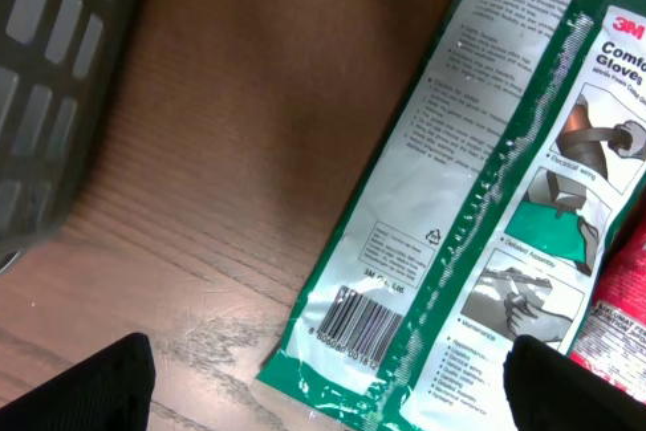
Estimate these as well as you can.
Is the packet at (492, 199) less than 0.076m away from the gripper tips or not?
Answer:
Nope
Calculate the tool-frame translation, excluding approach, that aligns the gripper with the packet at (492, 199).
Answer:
Right by 0.085m, down by 0.021m
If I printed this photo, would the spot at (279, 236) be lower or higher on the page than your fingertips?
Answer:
Higher
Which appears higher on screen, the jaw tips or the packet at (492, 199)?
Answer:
The packet at (492, 199)
